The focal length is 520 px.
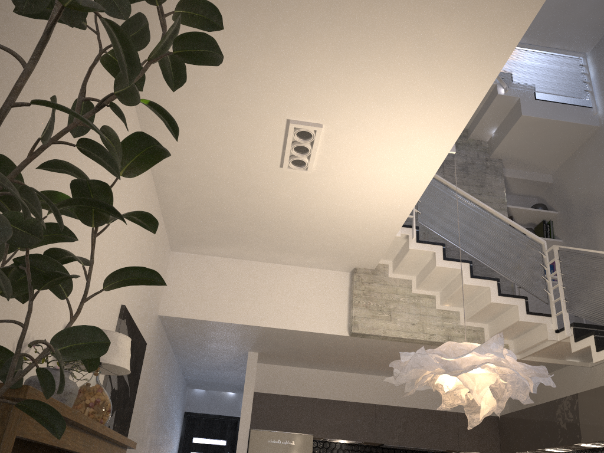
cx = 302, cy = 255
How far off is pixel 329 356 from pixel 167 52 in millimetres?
5955

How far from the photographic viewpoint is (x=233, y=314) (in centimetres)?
614

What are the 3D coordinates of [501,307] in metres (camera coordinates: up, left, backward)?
(-0.57, -2.19, -5.72)

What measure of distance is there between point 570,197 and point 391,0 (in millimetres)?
5173

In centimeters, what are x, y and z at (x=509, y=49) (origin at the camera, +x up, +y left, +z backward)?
(127, -129, -324)

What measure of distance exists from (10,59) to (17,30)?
0.13 meters

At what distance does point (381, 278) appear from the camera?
637 centimetres

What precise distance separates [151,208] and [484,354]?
328cm

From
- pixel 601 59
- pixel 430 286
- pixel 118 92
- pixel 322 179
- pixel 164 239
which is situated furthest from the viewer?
pixel 601 59

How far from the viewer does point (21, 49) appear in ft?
7.14

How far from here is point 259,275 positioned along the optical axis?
6.39m

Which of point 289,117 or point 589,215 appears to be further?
point 589,215

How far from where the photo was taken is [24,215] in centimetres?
108

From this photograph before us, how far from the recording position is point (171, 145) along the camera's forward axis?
14.5ft

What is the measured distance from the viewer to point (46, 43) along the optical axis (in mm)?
981

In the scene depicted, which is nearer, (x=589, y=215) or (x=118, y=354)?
(x=118, y=354)

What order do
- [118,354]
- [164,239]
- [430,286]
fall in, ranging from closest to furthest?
1. [118,354]
2. [164,239]
3. [430,286]

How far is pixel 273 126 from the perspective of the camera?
13.4 feet

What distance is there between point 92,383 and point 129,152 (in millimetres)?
1858

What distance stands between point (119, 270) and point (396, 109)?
2746 mm

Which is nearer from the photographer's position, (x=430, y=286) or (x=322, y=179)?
(x=322, y=179)

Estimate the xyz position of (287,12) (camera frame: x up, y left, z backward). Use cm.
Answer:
(145, 9, -312)

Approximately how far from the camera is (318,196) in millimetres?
4966
